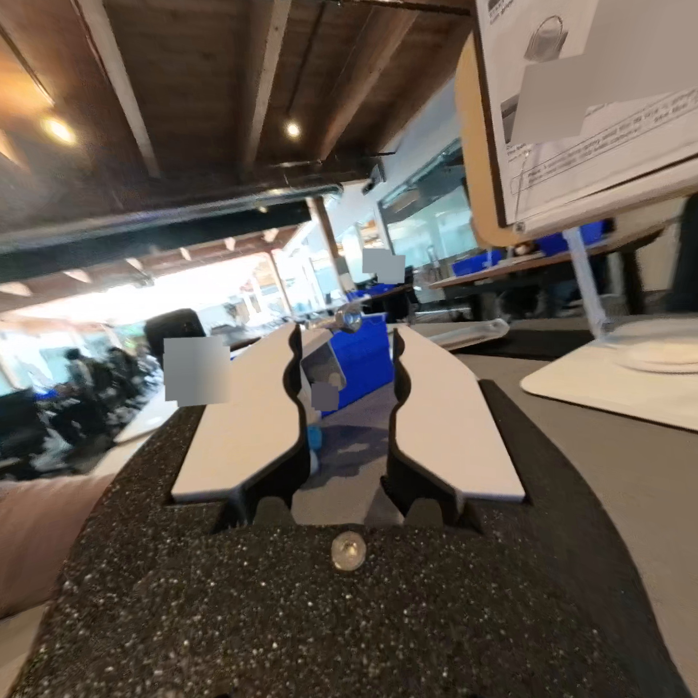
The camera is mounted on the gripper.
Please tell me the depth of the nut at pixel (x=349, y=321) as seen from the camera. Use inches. 7.1 inches
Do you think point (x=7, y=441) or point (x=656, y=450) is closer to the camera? point (x=656, y=450)
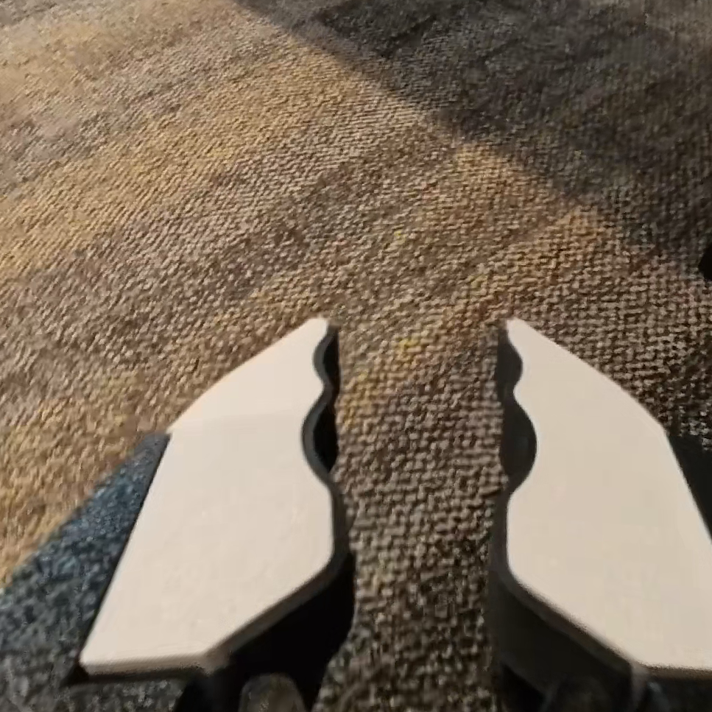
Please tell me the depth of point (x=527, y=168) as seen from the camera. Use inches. 18.6 inches
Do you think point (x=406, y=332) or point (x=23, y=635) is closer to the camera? point (x=23, y=635)
